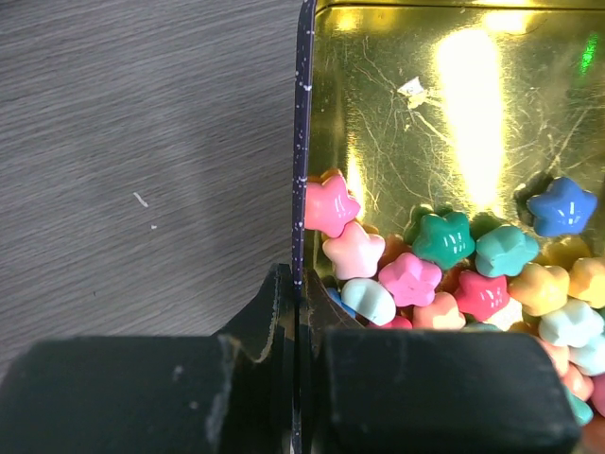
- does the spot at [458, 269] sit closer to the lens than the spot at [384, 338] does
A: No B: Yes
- A
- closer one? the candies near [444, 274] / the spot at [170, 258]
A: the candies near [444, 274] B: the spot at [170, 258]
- A
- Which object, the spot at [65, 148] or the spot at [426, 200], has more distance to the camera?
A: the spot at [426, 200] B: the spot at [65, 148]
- B
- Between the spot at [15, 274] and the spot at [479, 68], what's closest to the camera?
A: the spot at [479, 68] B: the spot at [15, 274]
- A
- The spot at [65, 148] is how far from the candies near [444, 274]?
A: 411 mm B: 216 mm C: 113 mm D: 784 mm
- B
